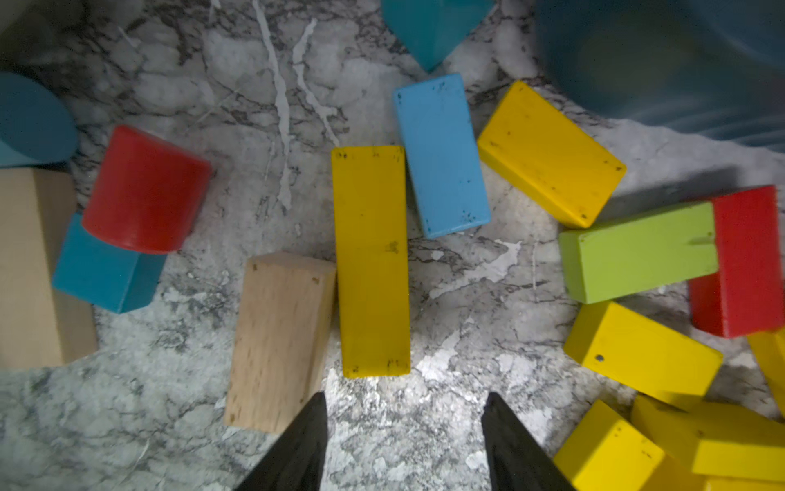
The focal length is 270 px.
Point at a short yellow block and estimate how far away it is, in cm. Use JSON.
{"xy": [532, 145], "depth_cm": 10.9}
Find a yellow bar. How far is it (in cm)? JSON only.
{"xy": [369, 174], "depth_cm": 10.7}
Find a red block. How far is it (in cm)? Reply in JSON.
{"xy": [153, 179], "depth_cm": 9.4}
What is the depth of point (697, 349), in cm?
11.9
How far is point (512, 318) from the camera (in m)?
0.130
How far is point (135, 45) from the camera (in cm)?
11.2
